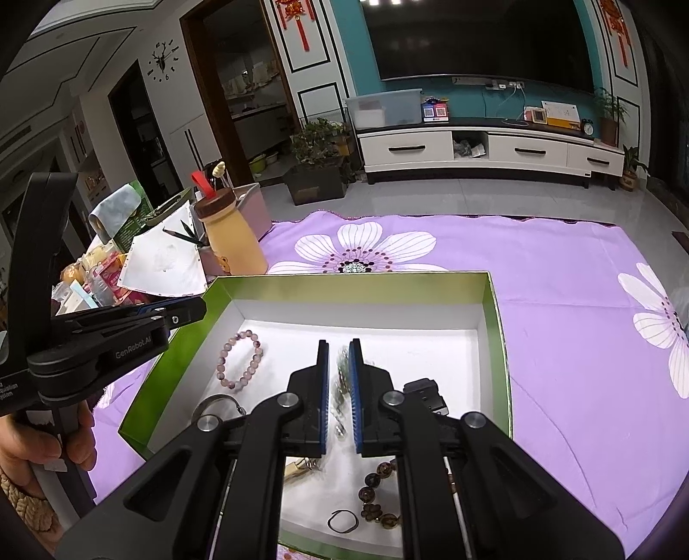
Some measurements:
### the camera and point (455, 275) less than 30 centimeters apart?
Yes.

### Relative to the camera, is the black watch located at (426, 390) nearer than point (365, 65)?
Yes.

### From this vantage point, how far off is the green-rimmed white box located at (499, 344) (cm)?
The camera is 14.2 centimeters from the green-rimmed white box located at (499, 344).

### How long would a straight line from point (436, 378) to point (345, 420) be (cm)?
My estimate is 8.5 centimeters.

